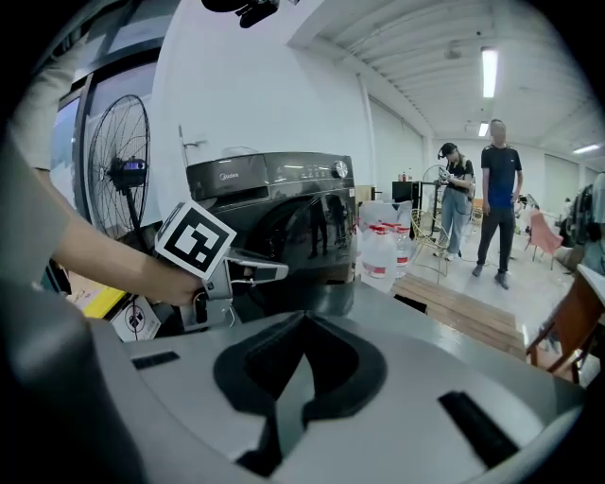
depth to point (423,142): 3.45 meters
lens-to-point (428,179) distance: 3.75 meters
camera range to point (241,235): 0.38 meters
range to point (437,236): 2.21 meters
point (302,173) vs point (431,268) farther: point (431,268)
